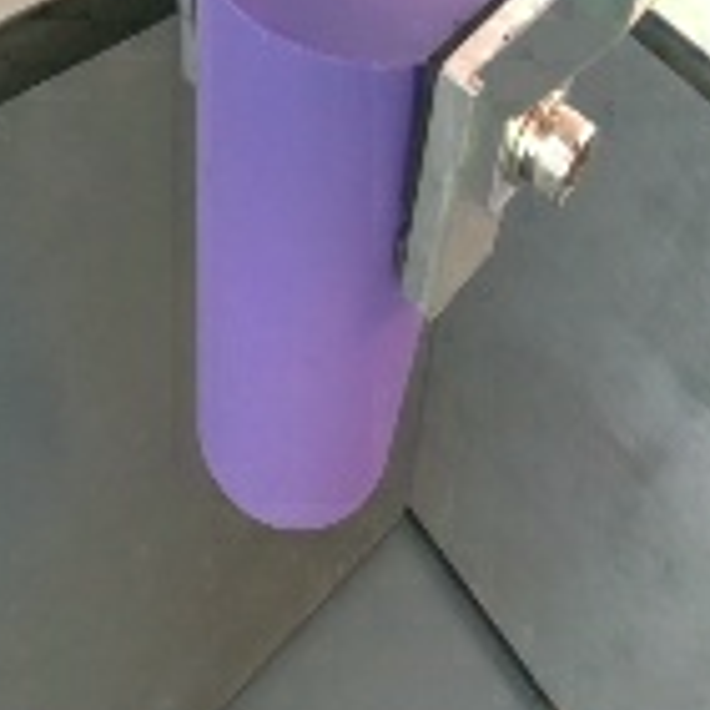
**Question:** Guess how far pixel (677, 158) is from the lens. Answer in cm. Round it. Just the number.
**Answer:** 36

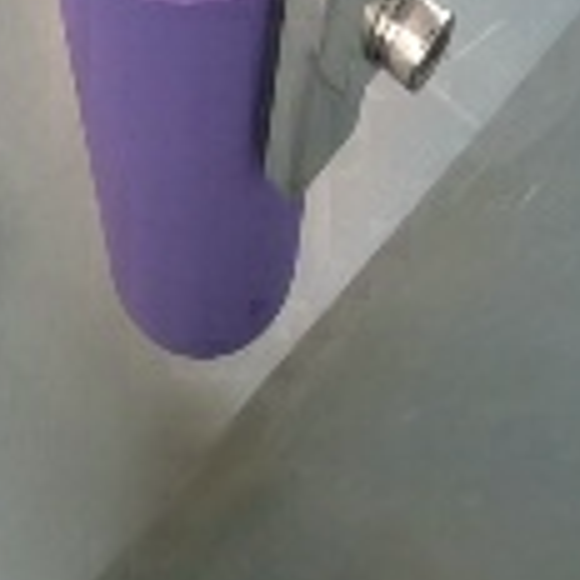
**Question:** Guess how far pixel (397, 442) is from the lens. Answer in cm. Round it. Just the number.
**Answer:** 21

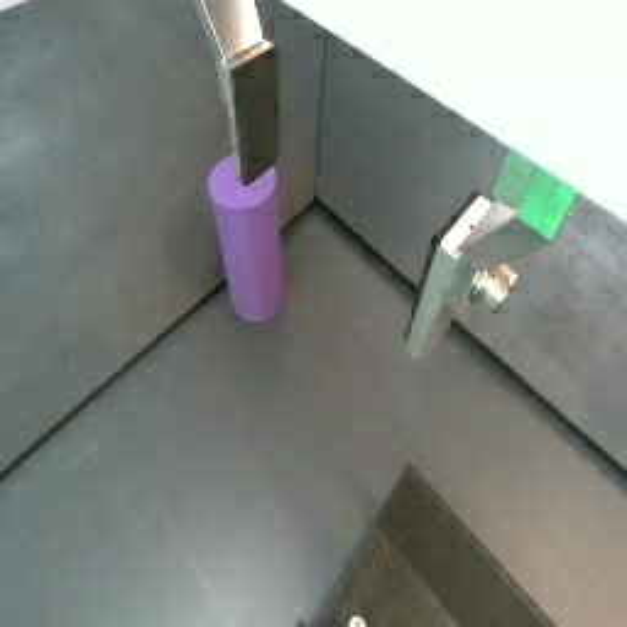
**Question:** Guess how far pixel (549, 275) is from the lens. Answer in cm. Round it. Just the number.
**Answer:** 30

